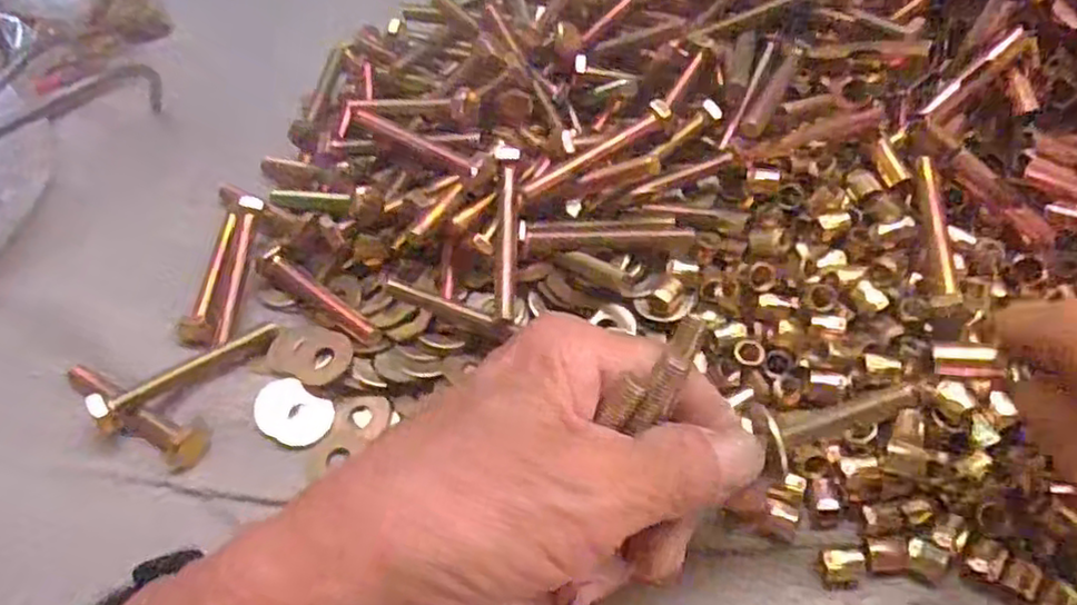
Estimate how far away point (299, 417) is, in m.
0.260
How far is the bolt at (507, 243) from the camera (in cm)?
27.0
